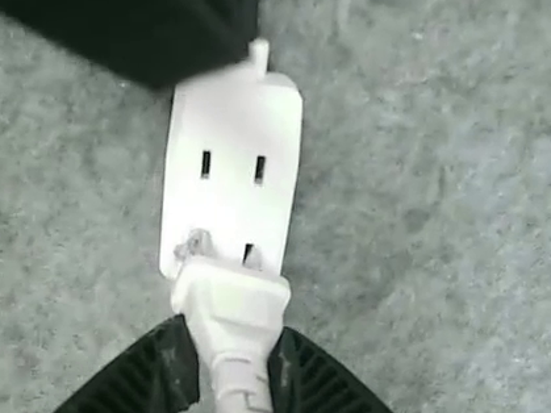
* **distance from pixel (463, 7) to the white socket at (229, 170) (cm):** 7
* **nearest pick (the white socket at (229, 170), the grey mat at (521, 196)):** white socket
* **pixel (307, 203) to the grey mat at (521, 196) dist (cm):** 6
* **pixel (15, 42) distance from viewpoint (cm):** 14
